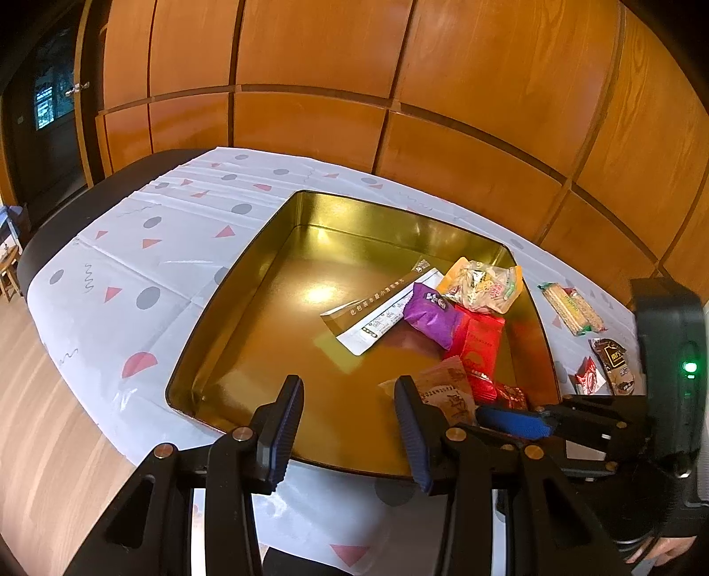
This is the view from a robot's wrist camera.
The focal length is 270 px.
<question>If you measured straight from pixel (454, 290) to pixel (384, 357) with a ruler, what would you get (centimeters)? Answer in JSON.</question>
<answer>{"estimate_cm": 11}</answer>
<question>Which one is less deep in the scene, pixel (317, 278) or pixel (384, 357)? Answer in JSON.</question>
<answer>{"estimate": "pixel (384, 357)"}</answer>
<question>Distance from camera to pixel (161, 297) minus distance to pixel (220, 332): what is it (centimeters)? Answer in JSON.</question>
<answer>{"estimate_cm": 3}</answer>
